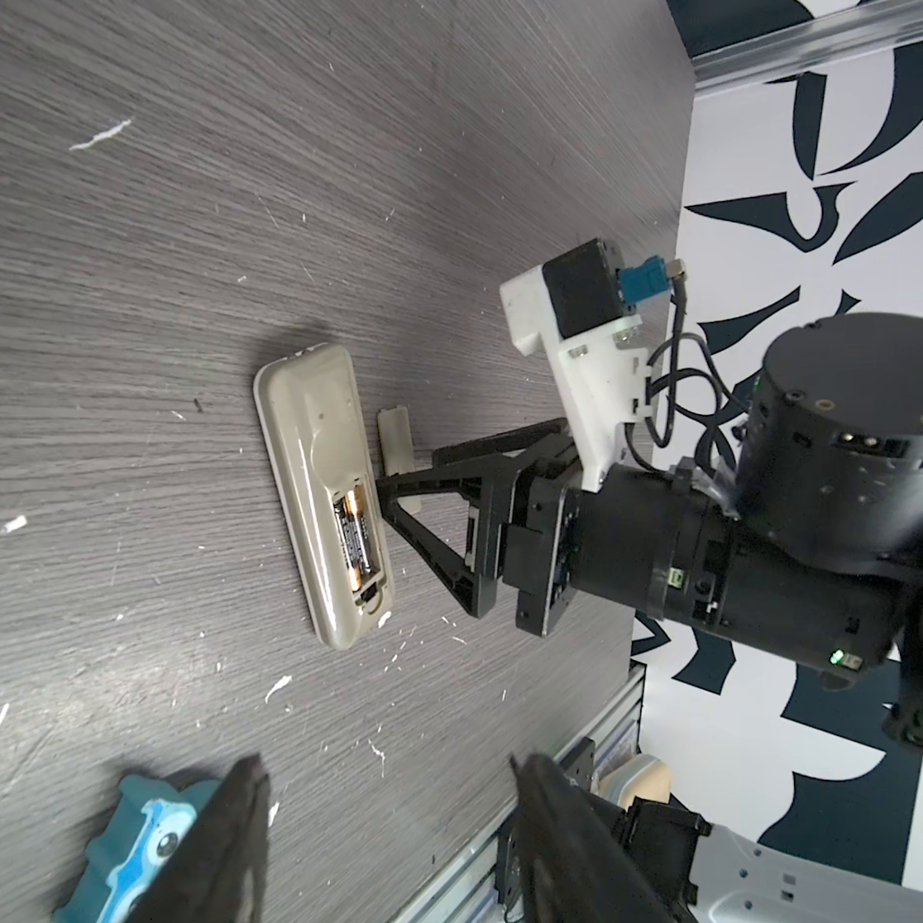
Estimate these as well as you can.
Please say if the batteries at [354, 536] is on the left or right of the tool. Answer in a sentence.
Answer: Aligning the TCP with the batteries at [354, 536] requires a shift to the left.
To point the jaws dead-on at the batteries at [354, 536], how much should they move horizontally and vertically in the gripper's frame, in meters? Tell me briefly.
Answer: Move the gripper 0.013m to the left and 0.053m down.
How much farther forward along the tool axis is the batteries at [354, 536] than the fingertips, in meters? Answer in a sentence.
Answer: The fingertips would come level with the batteries at [354, 536] after a forward move of 0.158m.
